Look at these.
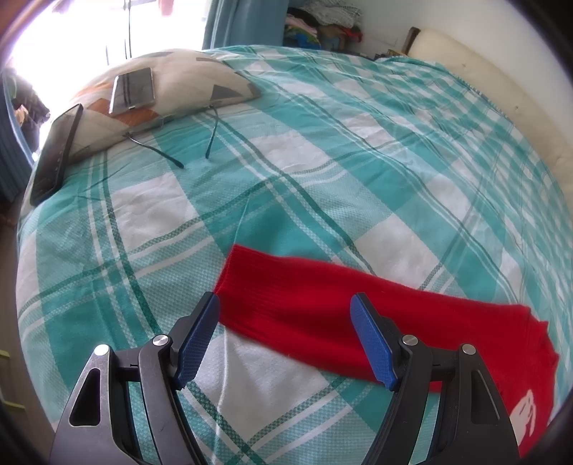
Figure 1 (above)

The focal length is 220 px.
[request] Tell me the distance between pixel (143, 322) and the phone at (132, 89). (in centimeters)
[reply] ~35.6 cm
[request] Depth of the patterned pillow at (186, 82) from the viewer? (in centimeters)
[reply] ~27.3 cm
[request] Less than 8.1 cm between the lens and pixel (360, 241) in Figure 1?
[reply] No
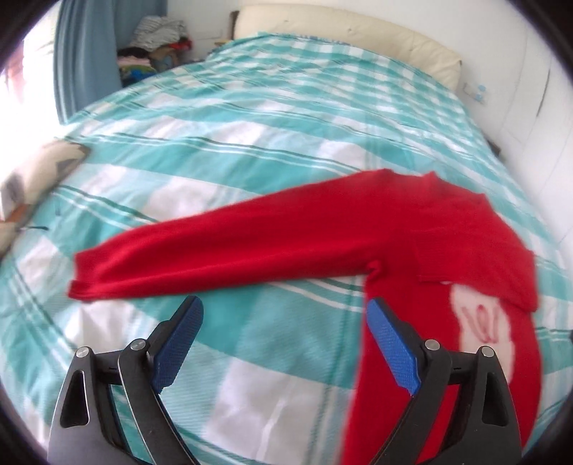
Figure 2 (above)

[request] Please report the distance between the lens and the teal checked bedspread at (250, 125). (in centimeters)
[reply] ~35.7 cm
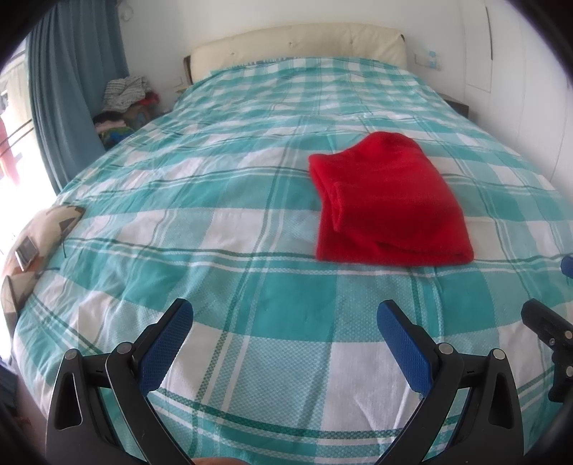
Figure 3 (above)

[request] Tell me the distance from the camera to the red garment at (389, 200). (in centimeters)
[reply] ~20.3 cm
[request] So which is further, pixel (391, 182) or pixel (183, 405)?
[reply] Pixel (391, 182)
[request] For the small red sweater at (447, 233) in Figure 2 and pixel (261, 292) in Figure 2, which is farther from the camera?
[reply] The small red sweater at (447, 233) in Figure 2
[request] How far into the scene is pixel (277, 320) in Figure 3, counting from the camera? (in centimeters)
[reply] ~18.7 cm
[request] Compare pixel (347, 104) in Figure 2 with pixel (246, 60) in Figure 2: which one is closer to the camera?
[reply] Pixel (347, 104) in Figure 2
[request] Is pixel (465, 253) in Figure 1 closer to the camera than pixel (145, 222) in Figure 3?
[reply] Yes
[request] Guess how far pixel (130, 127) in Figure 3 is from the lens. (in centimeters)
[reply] ~150.4 cm
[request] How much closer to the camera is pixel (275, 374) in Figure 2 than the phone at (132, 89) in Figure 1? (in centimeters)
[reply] 9.4 cm
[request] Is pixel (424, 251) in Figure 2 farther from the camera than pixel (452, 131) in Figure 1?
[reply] No
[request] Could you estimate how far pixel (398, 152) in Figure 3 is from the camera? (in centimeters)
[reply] ~30.1 cm
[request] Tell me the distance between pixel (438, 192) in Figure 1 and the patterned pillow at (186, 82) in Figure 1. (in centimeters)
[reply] ~43.0 cm
